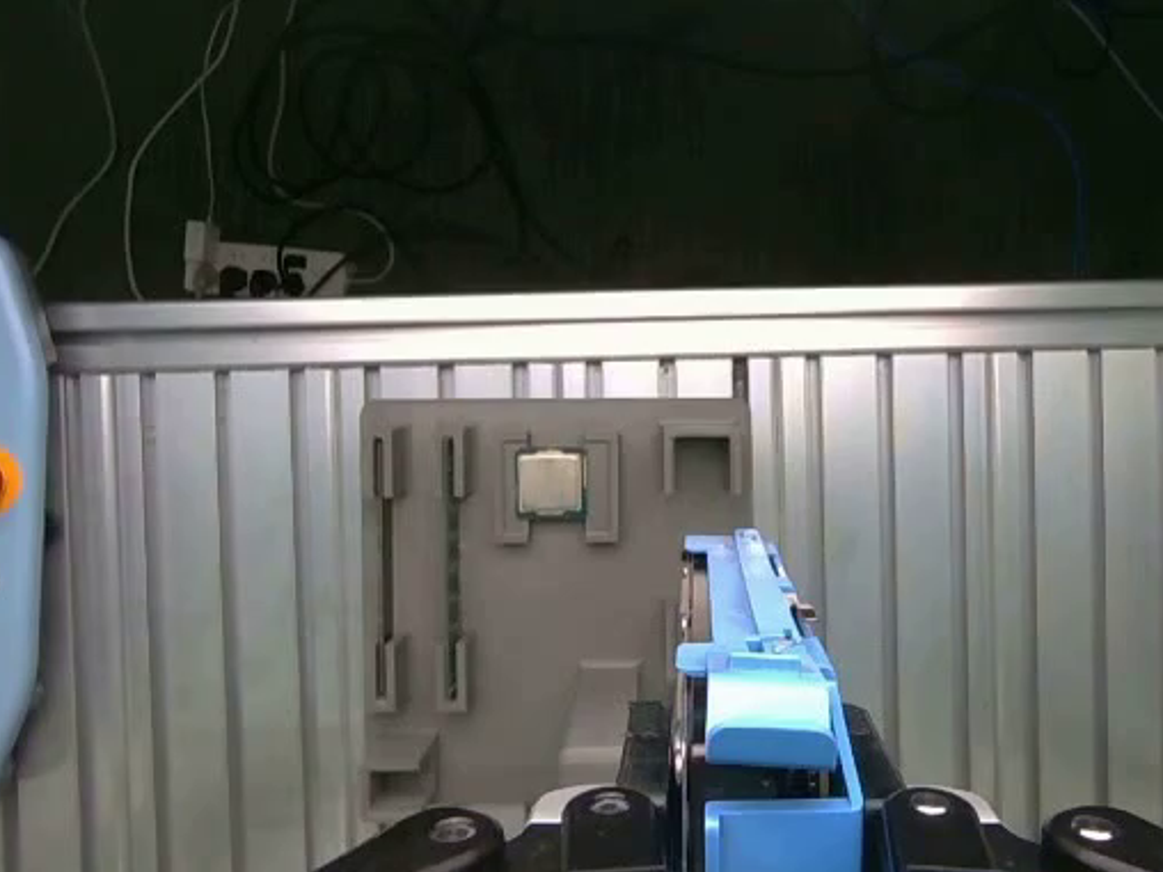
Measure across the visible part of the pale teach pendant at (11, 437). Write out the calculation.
Real span ≈ 25.6 cm
Opposite edges: (11, 250), (11, 758)
Span in pixels = 758 - 250 = 508 px
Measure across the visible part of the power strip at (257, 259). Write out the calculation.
Real span ≈ 22.1 cm
Opposite edges: (184, 259), (346, 259)
Span in pixels = 346 - 184 = 162 px
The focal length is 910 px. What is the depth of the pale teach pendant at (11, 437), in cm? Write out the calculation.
Depth = focal length * real span / span in pixels = 910 * 25.6 / 508 = 45.9 cm
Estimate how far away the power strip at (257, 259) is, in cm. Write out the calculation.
Depth = focal length * real span / span in pixels = 910 * 22.1 / 162 = 124.1 cm
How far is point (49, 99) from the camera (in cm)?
129.0
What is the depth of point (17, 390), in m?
0.443
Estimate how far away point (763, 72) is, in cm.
132.7
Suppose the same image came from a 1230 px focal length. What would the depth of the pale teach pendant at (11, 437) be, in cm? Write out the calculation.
Depth = focal length * real span / span in pixels = 1230 * 25.6 / 508 = 62.0 cm
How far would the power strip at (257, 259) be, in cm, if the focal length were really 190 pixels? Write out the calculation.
Depth = focal length * real span / span in pixels = 190 * 22.1 / 162 = 25.9 cm
